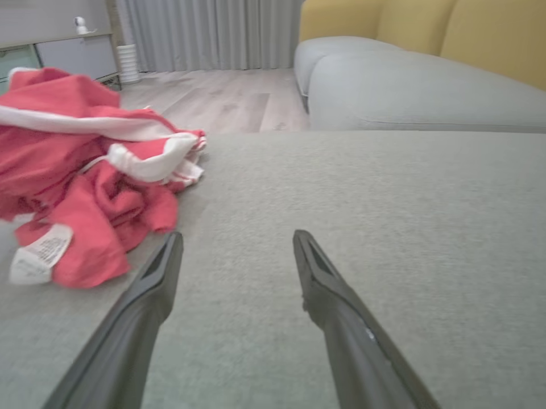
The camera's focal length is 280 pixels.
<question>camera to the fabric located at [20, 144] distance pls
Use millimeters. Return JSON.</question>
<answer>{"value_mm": 188}</answer>
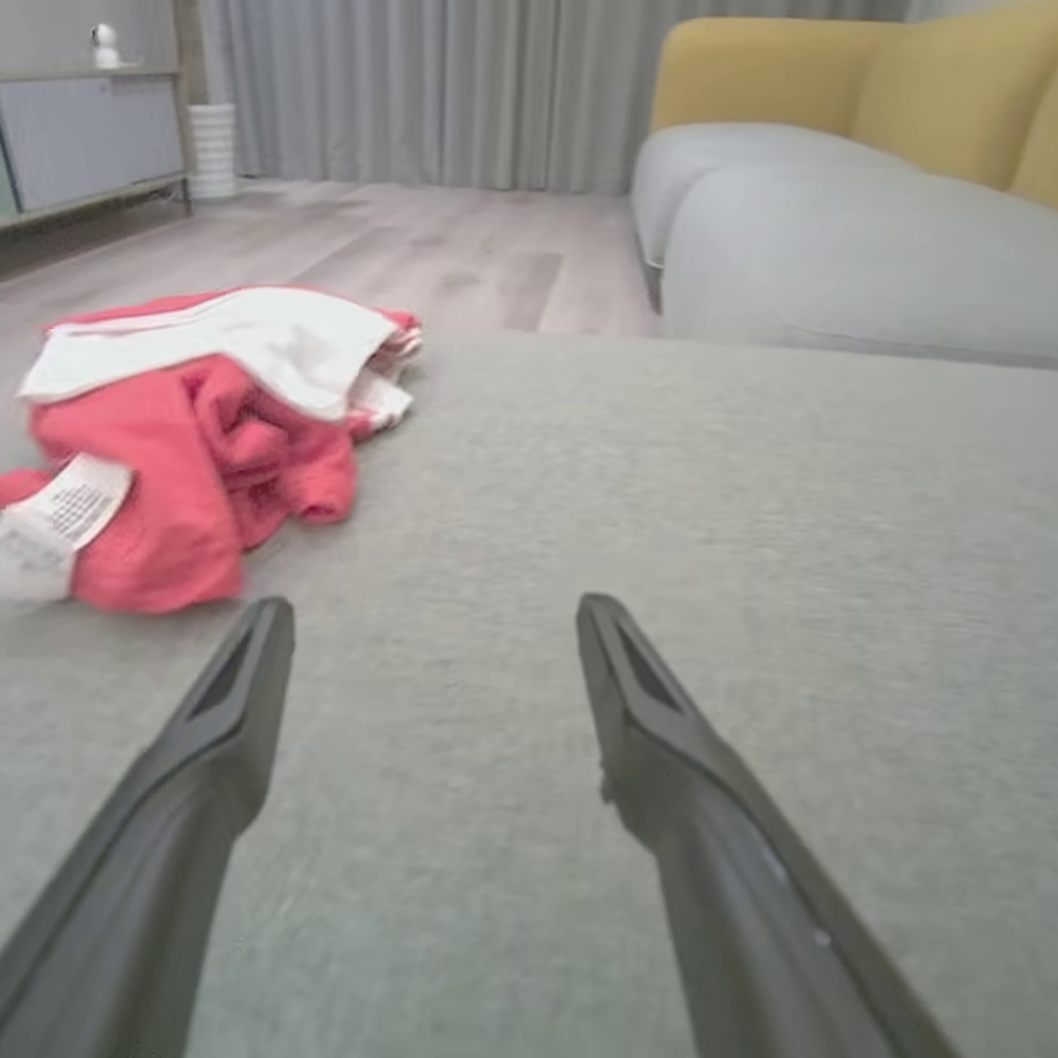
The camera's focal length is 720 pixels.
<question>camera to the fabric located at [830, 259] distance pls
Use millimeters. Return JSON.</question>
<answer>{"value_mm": 708}</answer>
